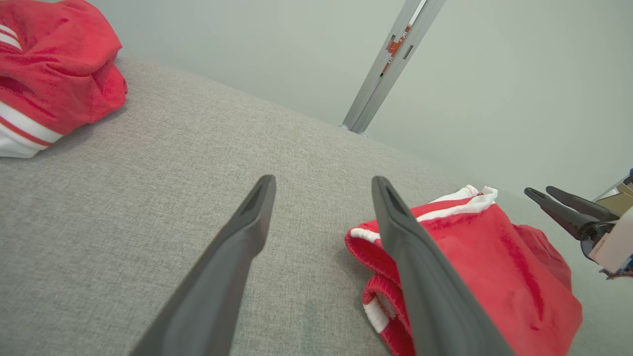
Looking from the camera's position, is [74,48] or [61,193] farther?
[74,48]

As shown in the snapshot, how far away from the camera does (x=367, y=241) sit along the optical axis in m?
0.171

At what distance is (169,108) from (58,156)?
0.356 feet

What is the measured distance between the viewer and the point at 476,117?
0.692 metres

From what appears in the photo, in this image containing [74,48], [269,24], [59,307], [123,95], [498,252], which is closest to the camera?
[59,307]

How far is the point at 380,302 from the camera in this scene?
16.6 centimetres

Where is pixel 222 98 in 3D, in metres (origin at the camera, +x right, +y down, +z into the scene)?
(-0.125, -0.094, 0.319)

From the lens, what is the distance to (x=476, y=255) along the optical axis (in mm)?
246

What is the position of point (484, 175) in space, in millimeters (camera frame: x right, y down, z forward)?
(577, 24, 823)

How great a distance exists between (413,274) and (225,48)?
66.2 centimetres

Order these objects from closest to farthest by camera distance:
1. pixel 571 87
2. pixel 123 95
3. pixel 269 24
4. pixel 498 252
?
pixel 123 95 < pixel 498 252 < pixel 269 24 < pixel 571 87

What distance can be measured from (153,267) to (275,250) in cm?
7.8

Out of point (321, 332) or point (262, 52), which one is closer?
point (321, 332)

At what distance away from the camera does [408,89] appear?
647mm

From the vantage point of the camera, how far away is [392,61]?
60.3cm

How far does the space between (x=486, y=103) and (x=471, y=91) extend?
6.6 cm

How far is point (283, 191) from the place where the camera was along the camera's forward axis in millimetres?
225

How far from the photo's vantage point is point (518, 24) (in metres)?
0.544

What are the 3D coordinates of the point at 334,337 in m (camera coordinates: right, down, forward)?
(0.011, 0.108, 0.152)

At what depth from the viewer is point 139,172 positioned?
0.183 metres

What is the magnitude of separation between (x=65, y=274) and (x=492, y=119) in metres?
0.889

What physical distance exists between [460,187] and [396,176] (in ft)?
0.455

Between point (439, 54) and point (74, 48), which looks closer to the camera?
point (74, 48)
